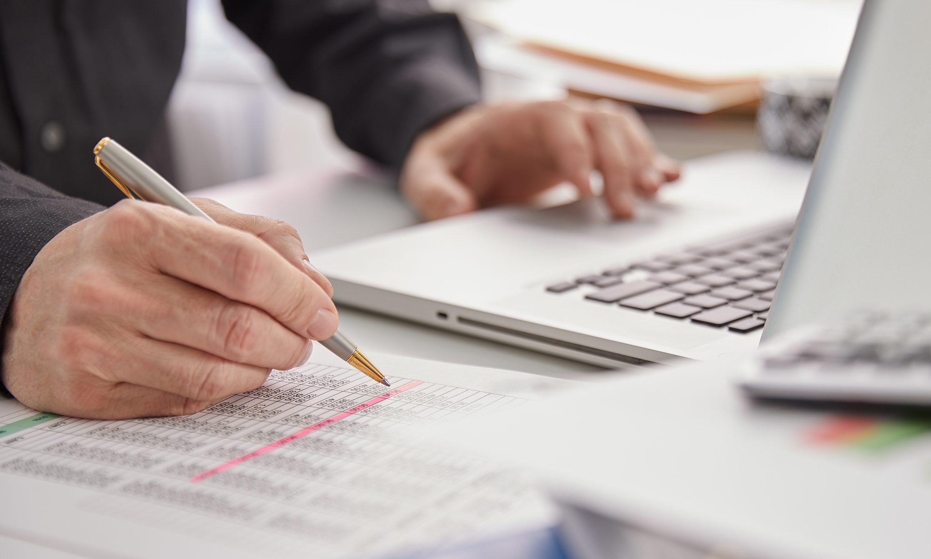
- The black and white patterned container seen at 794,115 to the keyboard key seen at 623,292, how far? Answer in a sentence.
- It comes to 39.9 centimetres.
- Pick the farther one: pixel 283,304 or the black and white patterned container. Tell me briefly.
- the black and white patterned container
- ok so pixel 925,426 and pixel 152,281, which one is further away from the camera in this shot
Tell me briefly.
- Looks like pixel 152,281.
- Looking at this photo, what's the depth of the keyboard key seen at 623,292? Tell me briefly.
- 61.1 centimetres or so.
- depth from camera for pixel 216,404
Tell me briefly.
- Roughly 54.4 centimetres.
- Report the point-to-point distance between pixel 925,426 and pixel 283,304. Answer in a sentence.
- They're about 25.5 centimetres apart.
